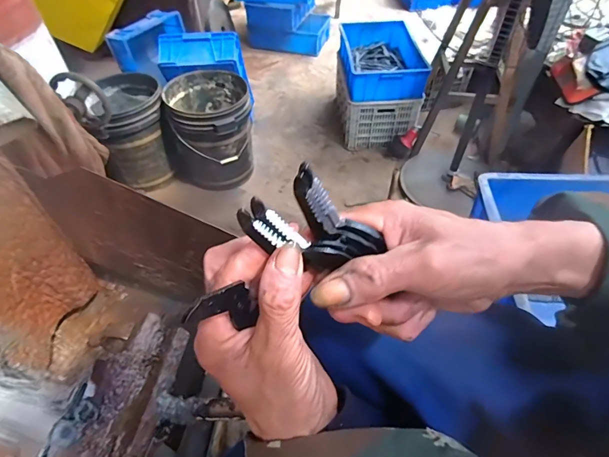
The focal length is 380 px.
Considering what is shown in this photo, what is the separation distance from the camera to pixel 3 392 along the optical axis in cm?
42.1

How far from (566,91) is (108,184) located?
1.700 m

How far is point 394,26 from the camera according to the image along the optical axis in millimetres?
2082

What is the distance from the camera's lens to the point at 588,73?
4.478ft

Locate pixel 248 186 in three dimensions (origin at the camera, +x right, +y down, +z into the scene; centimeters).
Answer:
(-27.9, -20.7, 190.1)

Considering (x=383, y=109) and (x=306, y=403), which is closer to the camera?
(x=306, y=403)

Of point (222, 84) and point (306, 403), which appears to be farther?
point (222, 84)

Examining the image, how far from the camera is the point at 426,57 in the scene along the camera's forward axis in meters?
2.027

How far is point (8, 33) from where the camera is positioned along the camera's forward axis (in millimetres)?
1394

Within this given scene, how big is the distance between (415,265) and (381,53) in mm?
2190

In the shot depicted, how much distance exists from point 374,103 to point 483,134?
0.713 m

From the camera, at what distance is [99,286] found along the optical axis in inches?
25.53

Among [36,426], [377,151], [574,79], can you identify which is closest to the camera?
[36,426]

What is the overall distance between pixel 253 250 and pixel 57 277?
0.458 m

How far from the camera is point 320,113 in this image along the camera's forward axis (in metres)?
2.340

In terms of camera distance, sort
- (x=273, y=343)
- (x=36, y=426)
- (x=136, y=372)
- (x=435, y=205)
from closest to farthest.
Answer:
(x=273, y=343) → (x=136, y=372) → (x=36, y=426) → (x=435, y=205)

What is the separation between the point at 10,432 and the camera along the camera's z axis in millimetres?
435

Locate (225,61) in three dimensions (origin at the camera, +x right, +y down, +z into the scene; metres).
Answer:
(-0.356, -0.750, 1.724)

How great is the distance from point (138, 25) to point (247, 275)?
2.069m

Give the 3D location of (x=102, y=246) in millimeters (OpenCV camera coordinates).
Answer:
(-290, 25, 551)

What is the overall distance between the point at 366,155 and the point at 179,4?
1611 mm

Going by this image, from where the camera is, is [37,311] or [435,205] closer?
[37,311]

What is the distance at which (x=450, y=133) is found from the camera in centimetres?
215.8
